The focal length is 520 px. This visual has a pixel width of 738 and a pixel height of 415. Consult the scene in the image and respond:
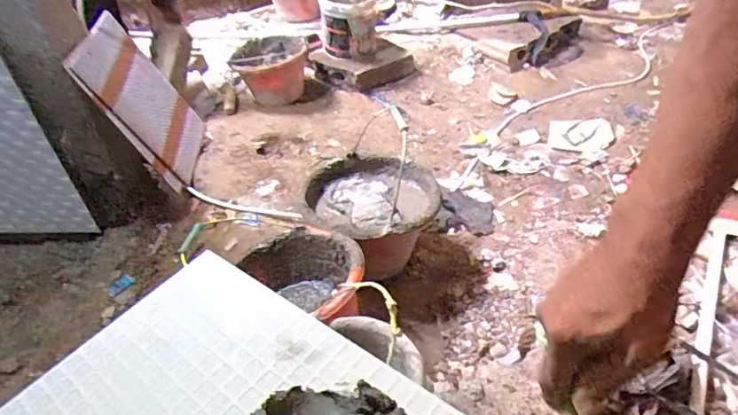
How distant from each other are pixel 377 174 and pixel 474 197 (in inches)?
13.00

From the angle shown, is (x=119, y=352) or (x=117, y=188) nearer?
(x=119, y=352)

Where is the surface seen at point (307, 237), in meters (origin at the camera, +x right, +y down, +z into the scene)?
(-0.124, 0.060, 1.051)

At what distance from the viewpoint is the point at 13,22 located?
1.063 metres

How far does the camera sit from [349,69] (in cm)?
178.8

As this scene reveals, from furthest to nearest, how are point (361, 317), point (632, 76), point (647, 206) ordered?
point (632, 76), point (361, 317), point (647, 206)

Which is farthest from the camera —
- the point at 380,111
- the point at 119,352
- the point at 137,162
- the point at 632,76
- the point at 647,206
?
the point at 632,76

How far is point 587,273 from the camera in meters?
0.392

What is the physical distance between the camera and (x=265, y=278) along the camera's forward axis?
108.2 centimetres

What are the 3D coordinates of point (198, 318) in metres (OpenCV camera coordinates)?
(-0.210, 0.137, 0.644)

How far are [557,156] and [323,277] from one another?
0.843 m

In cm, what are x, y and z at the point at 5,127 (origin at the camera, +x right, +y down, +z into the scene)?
(-88.7, -19.6, 128.1)

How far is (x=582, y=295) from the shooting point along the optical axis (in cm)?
38.7

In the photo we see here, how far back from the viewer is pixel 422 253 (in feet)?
4.083

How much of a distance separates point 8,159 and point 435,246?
1.112 m

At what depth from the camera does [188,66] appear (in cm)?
187.2

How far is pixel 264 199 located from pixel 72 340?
562 millimetres

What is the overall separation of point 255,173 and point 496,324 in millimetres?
740

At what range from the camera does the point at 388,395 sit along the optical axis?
1.706 ft

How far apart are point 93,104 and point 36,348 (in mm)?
601

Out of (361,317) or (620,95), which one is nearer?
(361,317)

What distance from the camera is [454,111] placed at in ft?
5.603

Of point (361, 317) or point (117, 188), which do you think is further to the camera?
point (117, 188)
